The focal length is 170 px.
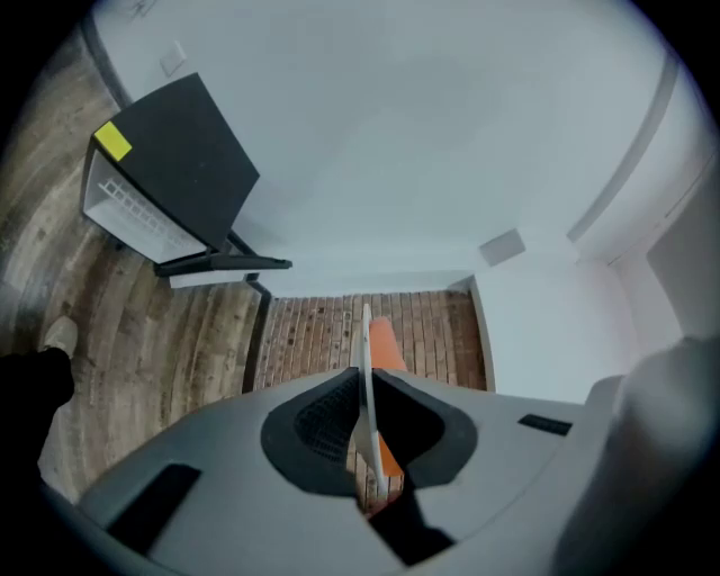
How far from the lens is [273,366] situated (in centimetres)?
93.7

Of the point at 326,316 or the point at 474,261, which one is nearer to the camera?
the point at 474,261

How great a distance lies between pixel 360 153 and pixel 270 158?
319 mm

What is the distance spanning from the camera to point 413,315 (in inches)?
37.87

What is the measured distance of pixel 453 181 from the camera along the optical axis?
1.797ft

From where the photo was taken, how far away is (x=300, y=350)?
963 millimetres

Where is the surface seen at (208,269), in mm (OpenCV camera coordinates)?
(-415, -47, 373)

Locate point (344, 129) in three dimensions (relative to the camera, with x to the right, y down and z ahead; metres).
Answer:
(-0.048, -0.484, 0.412)

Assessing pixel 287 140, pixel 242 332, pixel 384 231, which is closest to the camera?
pixel 287 140

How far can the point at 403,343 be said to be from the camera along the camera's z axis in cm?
89.7

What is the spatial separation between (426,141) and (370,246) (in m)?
0.589

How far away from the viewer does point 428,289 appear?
1.012 metres

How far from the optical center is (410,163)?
1.667 feet

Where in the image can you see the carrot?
(383, 343)

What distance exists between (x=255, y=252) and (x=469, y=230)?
125.1 cm

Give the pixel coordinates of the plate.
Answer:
(362,372)

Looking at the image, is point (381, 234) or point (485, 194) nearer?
point (485, 194)

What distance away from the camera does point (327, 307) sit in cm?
106.7

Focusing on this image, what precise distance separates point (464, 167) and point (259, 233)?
39.20 inches
